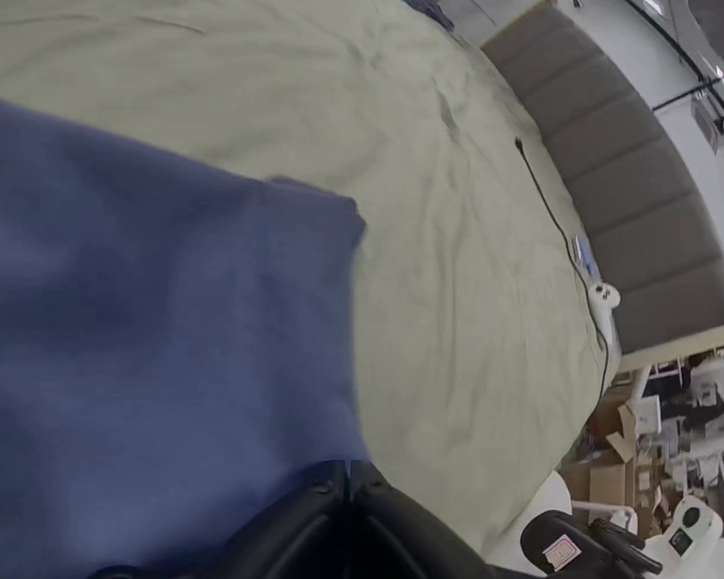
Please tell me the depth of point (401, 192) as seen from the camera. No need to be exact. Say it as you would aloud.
Twenty-two centimetres.
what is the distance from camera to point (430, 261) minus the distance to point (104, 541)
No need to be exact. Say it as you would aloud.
Fifteen centimetres.
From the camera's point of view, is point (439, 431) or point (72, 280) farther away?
Point (439, 431).
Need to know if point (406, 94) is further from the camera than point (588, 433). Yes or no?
No.
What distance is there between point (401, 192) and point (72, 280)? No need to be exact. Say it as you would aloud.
Nineteen centimetres.
